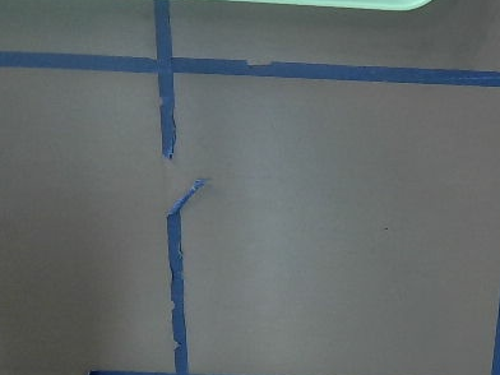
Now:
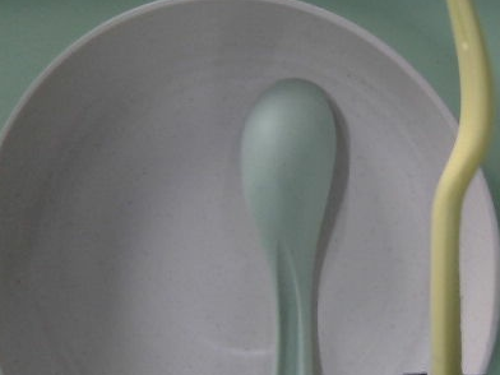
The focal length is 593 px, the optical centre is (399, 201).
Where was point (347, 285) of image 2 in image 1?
out of view
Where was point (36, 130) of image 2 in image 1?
out of view
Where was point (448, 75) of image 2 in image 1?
out of view
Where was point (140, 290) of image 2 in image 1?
out of view
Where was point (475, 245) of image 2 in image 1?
out of view
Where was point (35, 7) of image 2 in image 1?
out of view
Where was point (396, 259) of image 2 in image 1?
out of view
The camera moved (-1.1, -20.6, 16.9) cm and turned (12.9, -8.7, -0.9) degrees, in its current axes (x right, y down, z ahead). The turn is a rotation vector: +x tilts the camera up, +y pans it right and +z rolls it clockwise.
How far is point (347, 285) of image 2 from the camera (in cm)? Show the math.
In image 1: out of view, so can't triangulate
Depth by eye ≈ 22.9 cm
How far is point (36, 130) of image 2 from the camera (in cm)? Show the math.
In image 1: out of view, so can't triangulate
Depth by eye ≈ 22.3 cm
